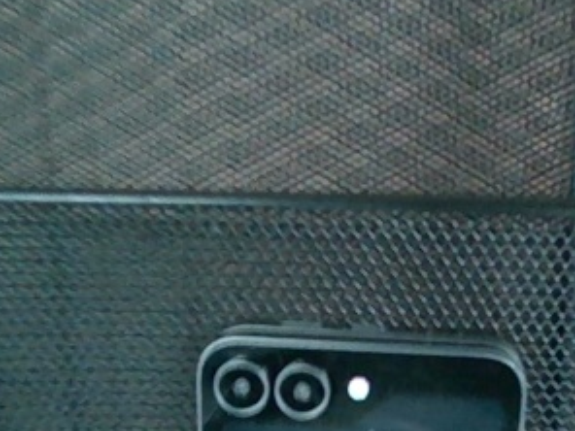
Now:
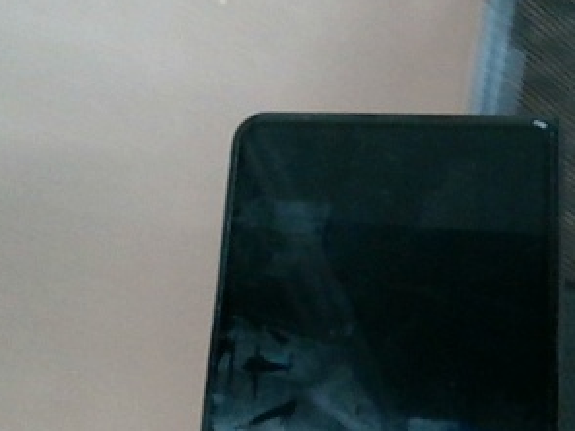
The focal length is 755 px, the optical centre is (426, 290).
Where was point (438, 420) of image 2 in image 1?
moved
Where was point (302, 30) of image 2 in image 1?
out of view
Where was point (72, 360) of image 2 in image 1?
out of view
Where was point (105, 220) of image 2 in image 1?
out of view
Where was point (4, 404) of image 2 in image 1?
out of view
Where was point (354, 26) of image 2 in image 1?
out of view
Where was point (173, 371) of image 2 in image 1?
out of view
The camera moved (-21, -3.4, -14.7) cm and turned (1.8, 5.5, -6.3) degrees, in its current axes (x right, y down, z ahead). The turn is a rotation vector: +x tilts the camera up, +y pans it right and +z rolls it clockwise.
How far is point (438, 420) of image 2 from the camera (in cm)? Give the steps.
In image 1: it moved, so can't triangulate
Depth by eye ≈ 14.6 cm
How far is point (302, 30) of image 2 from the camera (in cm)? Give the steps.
In image 1: out of view, so can't triangulate
Depth by eye ≈ 38.7 cm
